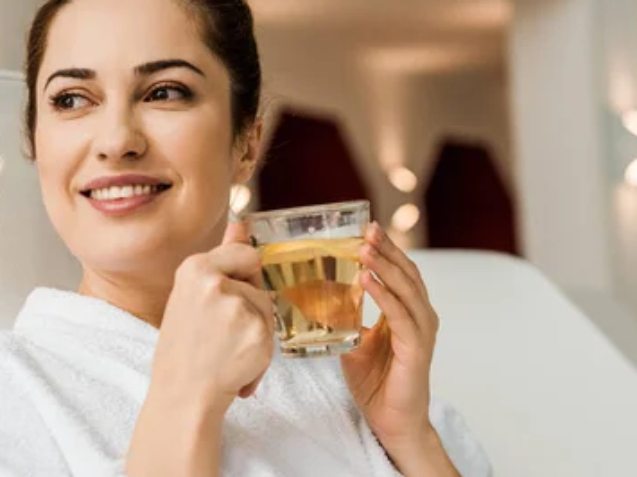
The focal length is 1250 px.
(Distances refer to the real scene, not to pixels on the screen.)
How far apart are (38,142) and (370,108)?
7.35 meters

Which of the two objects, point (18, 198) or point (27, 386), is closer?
point (27, 386)

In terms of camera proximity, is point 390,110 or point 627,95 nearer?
point 627,95

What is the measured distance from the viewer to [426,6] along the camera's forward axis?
674 centimetres

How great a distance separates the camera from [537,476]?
5.14 ft

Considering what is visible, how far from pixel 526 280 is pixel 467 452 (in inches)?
23.5

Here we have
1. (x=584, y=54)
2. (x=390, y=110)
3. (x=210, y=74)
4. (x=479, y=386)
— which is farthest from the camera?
(x=390, y=110)

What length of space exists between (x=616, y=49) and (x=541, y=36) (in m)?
0.40

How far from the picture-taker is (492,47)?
8.05 meters

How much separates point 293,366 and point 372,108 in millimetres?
7285

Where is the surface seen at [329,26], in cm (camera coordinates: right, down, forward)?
(6, -123, 724)

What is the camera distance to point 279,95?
4.45 ft

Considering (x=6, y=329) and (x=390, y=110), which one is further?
(x=390, y=110)

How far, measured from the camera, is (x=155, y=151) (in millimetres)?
1041

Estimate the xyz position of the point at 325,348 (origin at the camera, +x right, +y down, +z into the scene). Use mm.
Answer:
(5, 82, 929)

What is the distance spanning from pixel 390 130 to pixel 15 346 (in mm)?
7609

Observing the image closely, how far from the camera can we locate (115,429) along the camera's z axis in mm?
1011

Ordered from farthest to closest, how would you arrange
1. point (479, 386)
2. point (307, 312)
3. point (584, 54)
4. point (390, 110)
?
point (390, 110) → point (584, 54) → point (479, 386) → point (307, 312)

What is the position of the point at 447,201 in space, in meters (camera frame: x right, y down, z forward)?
(0.97, -0.28, 9.39)

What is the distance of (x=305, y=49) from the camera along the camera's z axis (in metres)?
7.61

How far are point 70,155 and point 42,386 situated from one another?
0.64ft

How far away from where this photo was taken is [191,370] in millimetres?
893

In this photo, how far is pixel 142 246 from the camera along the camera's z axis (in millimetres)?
1042
